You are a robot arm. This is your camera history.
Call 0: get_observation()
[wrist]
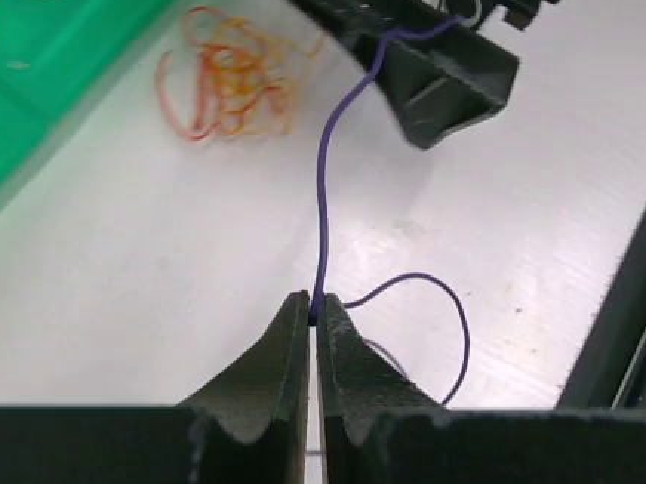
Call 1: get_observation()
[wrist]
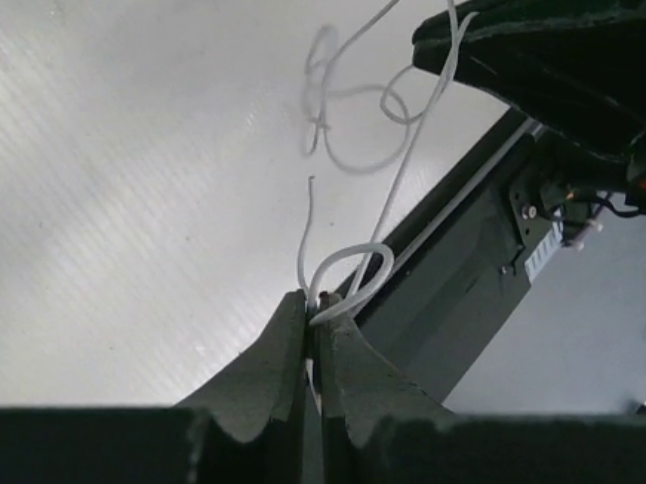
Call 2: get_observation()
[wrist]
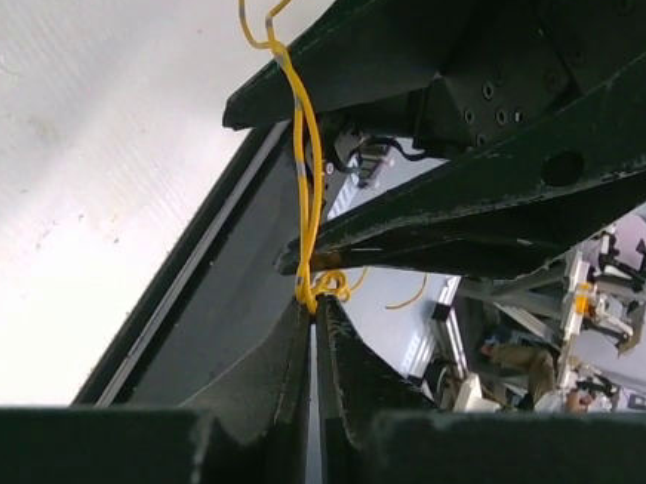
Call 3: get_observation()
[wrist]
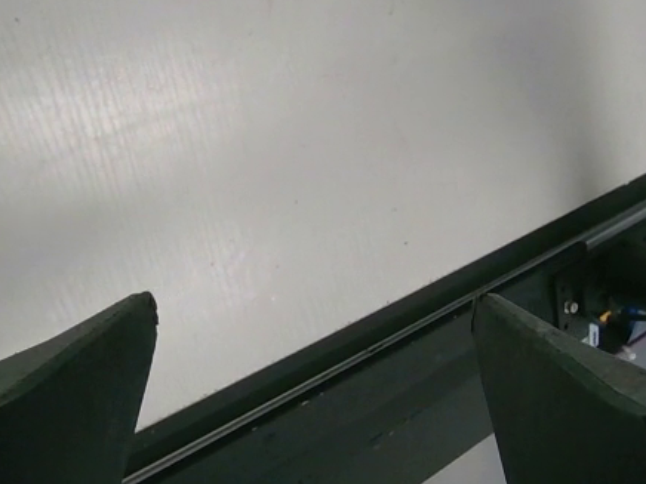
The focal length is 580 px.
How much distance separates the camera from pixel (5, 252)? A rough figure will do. Approx. 0.29m.
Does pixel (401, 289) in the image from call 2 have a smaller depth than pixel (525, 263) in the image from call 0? No.
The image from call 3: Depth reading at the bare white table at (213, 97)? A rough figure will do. Approx. 0.34m.
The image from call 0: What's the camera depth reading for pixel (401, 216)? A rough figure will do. Approx. 0.33m.
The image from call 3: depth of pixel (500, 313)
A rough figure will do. Approx. 0.13m.
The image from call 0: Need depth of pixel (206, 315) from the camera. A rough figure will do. Approx. 0.32m.
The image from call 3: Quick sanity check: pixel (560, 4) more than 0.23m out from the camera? Yes.
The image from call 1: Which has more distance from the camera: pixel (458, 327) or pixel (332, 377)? Pixel (458, 327).
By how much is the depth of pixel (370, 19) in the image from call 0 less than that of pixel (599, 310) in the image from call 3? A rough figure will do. 0.38m.
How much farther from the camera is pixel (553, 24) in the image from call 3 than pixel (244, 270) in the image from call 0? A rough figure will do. 0.17m.
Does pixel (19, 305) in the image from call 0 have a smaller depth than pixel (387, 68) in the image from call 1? Yes.
